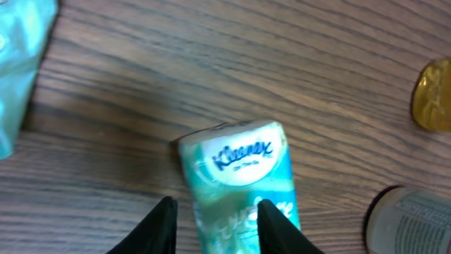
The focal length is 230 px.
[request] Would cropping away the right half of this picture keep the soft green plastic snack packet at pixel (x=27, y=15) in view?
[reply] yes
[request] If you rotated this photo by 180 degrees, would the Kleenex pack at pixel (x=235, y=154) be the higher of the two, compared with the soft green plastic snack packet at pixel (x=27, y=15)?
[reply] yes
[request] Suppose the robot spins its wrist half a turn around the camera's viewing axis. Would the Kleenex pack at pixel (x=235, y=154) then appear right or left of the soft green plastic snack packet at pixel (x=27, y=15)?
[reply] left
